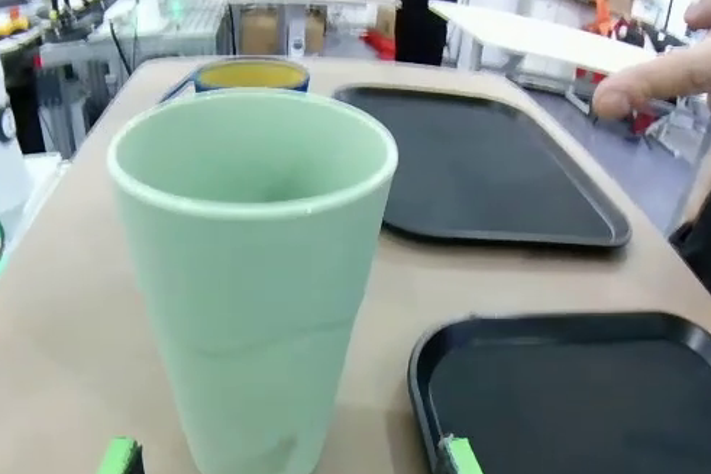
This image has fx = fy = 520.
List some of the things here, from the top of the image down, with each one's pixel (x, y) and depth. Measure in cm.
1. cardboard box: [258, 26]; 248.3 cm
2. white table: [520, 36]; 117.3 cm
3. blue and yellow mug: [262, 73]; 36.8 cm
4. black tray: [477, 170]; 49.7 cm

